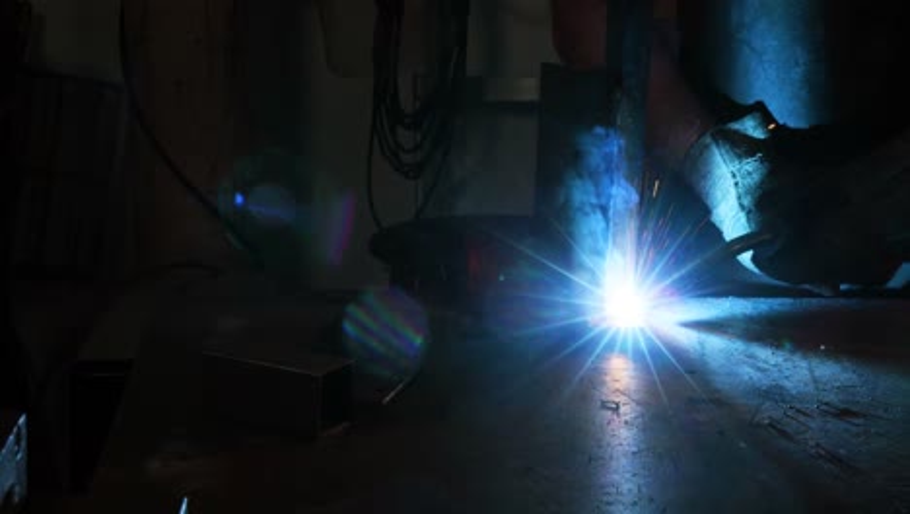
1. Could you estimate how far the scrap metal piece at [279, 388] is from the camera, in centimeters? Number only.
89.2
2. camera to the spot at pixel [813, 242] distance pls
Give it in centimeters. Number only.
128.3
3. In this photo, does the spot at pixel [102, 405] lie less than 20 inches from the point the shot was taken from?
No
